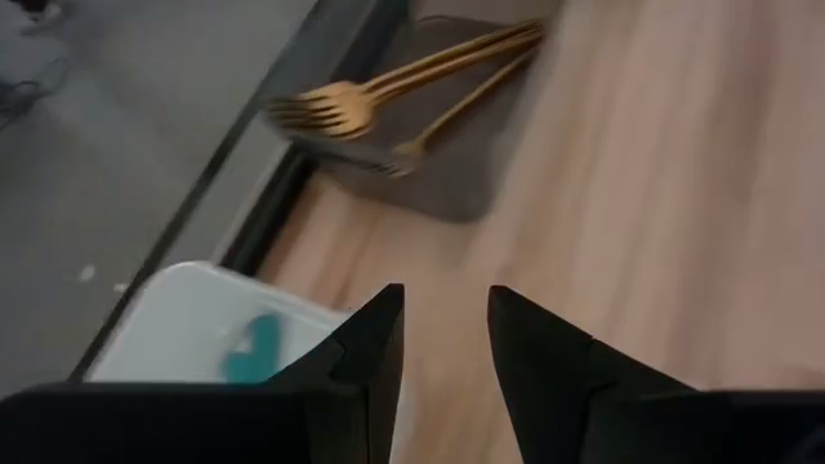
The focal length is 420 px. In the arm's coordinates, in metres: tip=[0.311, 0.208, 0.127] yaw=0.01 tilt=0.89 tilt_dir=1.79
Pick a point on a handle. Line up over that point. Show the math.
Handle: at (525, 26)
Spot straight below the gripper: (498, 391)
Gap right in the image ≈ 0.047 m
Gap up in the image ≈ 0.245 m
Image right, in the arm's axes = (cos(yaw), sin(yaw)) = (cos(0.01), sin(0.01)) = (1.000, 0.010)
Image up, in the arm's axes = (-sin(yaw), cos(yaw)) = (-0.010, 1.000)
Move = gap right · image right + gap up · image up = 0.047 · (1.000, 0.010) + 0.245 · (-0.010, 1.000) = (0.045, 0.245) m
Target = tip + move = (0.311, 0.208) + (0.045, 0.245) = (0.356, 0.453) m
Distance to move = √(0.045² + 0.245²) = 0.249 m
Already lined up (within 0.02 m)? 0.249 ≥ 0.02, so no
